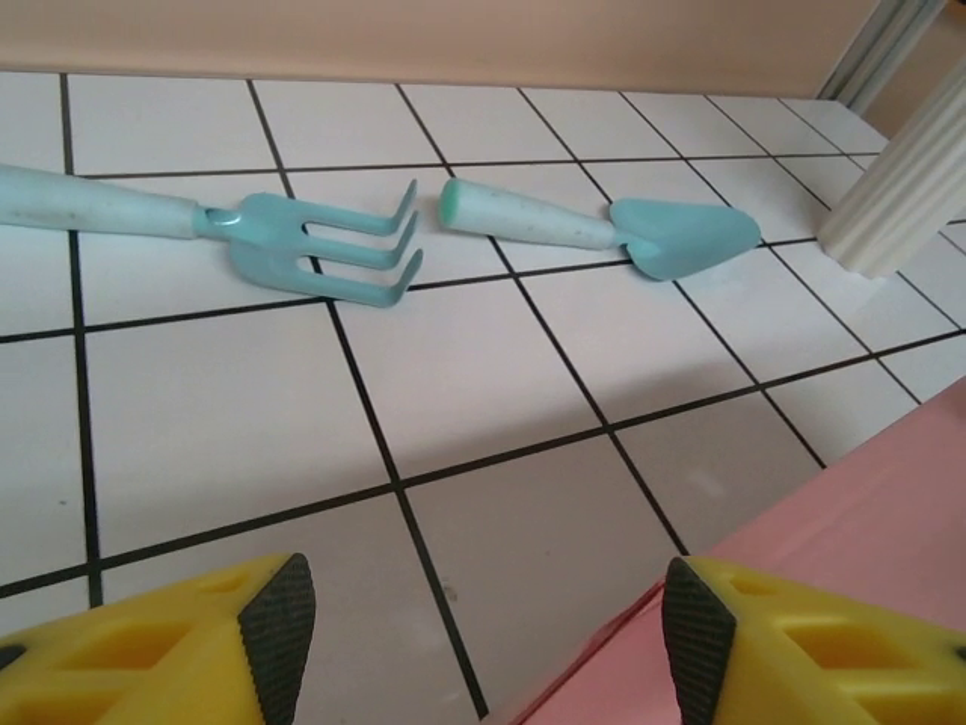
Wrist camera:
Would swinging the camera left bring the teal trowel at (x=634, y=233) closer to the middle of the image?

no

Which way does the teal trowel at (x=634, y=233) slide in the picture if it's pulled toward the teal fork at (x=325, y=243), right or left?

left

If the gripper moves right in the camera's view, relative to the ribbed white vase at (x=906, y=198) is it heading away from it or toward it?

toward it

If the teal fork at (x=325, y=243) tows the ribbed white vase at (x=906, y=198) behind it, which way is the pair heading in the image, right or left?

left

